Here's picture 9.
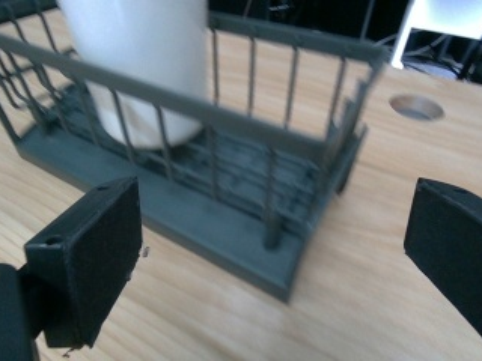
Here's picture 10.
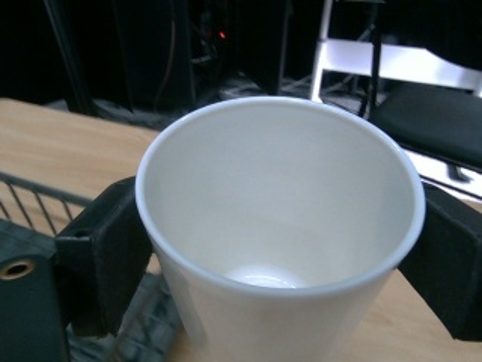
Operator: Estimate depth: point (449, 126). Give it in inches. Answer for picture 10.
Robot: 33.5
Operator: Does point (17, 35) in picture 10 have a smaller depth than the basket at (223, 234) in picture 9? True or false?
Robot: false
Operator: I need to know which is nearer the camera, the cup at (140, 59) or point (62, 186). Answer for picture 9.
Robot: cup at (140, 59)
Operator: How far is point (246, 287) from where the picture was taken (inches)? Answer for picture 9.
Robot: 7.0
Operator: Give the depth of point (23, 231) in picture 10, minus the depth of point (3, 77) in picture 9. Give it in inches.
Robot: 3.3
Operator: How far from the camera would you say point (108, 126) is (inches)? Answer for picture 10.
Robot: 20.0
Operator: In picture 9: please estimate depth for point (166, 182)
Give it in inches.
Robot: 8.1
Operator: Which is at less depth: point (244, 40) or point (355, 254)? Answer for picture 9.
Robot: point (355, 254)
